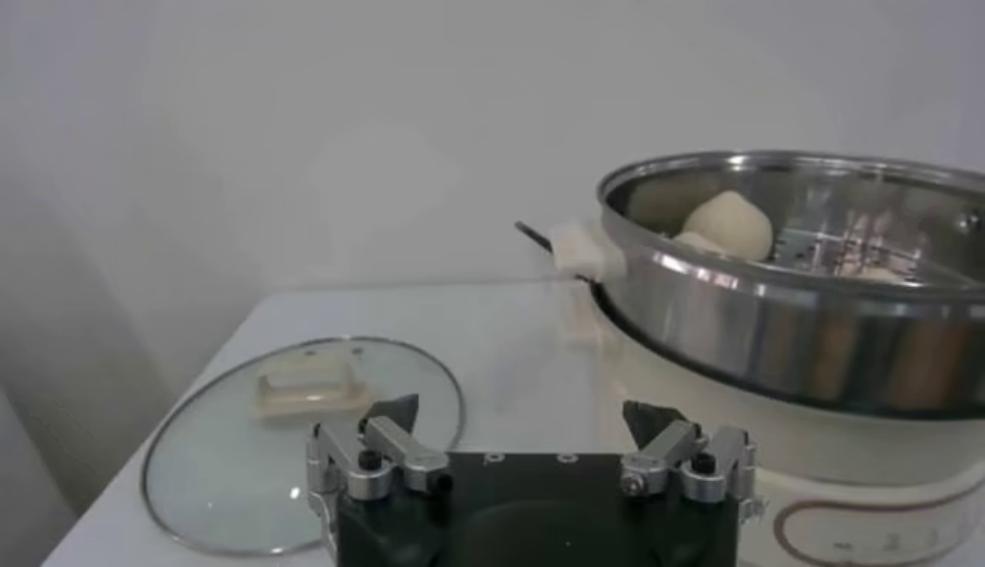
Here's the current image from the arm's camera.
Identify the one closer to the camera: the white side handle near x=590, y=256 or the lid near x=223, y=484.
I'd say the white side handle.

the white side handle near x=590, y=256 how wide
My estimate is 4.0 centimetres.

